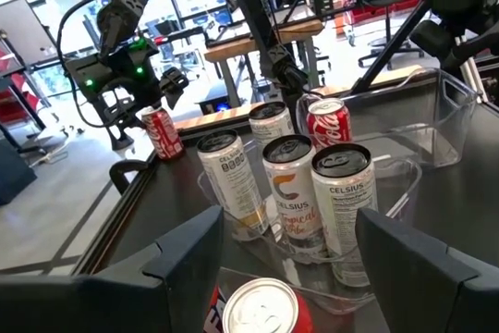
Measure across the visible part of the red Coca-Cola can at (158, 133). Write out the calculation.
Actual span ≈ 6.2 cm
Endpoints: (150, 137), (174, 127)
Span in pixels = √((174 - 150)² + (137 - 127)²) = 26 px
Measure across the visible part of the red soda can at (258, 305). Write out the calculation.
Actual span ≈ 5.8 cm
Endpoints: (226, 305), (306, 305)
Span in pixels = 306 - 226 = 80 px
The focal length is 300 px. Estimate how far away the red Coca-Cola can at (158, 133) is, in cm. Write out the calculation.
Distance from the camera = focal length · actual span / span in pixels = 300 · 6.2 / 26 = 71.5 cm
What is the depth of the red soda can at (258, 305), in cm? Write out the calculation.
Distance from the camera = focal length · actual span / span in pixels = 300 · 5.8 / 80 = 21.8 cm
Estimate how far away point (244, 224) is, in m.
0.416
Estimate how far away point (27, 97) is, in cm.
394.4
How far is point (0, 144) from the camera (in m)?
3.179
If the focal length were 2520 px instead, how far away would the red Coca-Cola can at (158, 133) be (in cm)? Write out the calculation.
Distance from the camera = focal length · actual span / span in pixels = 2520 · 6.2 / 26 = 600.9 cm
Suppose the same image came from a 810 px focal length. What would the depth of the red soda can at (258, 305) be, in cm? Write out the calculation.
Distance from the camera = focal length · actual span / span in pixels = 810 · 5.8 / 80 = 58.7 cm
